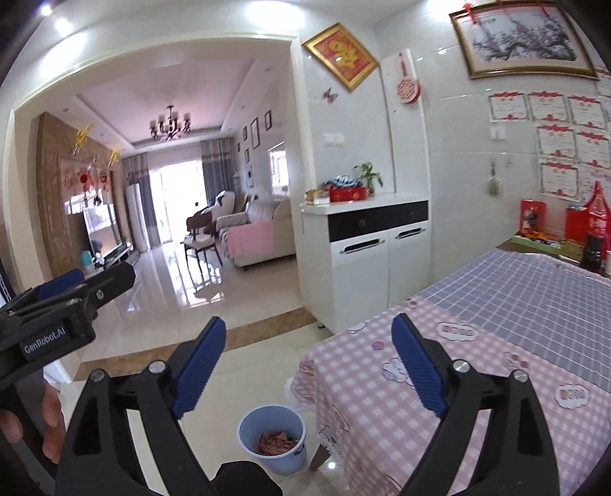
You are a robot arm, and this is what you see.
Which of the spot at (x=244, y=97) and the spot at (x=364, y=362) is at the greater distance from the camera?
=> The spot at (x=244, y=97).
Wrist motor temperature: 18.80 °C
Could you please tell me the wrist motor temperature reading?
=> 18.80 °C
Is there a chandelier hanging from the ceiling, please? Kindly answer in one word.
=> Yes
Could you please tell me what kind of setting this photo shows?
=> It shows the inside of a home, with a dining area opening onto a living room.
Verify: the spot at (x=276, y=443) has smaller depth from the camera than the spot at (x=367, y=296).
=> Yes.
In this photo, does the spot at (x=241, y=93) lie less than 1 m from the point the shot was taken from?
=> No.
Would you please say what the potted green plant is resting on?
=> The green plant is on top of the white cabinet with the black drawer band.
